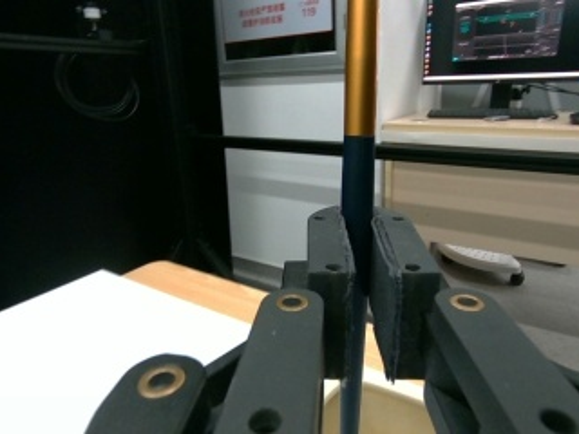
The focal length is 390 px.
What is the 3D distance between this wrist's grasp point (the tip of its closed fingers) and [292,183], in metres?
1.549

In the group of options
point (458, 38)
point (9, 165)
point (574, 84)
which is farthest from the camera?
point (458, 38)

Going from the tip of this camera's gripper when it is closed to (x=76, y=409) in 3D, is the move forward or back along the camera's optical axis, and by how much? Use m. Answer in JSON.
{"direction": "forward", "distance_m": 0.240}

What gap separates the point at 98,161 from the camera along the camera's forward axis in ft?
4.682

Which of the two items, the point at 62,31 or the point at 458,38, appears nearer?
the point at 62,31

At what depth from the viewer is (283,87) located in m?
1.513

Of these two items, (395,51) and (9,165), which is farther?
(395,51)

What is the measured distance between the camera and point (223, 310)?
51.9 cm

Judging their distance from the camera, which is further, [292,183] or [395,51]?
[292,183]

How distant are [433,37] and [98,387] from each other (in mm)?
1655

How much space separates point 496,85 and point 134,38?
1385 mm

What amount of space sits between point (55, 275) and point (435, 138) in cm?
133.4

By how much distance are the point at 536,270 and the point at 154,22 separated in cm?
194.9

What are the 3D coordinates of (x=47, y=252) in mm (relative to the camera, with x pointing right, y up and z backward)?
(-784, -115, -1345)

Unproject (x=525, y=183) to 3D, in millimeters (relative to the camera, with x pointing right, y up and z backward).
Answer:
(724, 103, -1145)

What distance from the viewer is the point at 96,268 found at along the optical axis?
1.494 meters

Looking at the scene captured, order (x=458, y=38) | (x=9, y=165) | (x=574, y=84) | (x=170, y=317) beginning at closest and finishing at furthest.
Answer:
(x=170, y=317), (x=9, y=165), (x=574, y=84), (x=458, y=38)

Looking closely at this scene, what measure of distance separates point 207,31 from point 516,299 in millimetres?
1598

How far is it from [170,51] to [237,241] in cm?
89.0

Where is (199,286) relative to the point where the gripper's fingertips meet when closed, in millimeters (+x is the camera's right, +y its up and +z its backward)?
(-148, -96, -478)

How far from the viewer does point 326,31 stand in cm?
134.2

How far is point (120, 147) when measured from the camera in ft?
4.844

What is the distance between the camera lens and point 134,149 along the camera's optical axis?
4.983 feet

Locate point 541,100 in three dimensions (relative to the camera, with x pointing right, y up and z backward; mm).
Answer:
(1088, 503, -1600)

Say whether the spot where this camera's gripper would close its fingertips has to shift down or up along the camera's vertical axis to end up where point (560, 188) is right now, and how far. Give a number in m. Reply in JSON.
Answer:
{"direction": "up", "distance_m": 0.089}

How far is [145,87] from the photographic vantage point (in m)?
1.508

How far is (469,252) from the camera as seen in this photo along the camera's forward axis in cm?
171.9
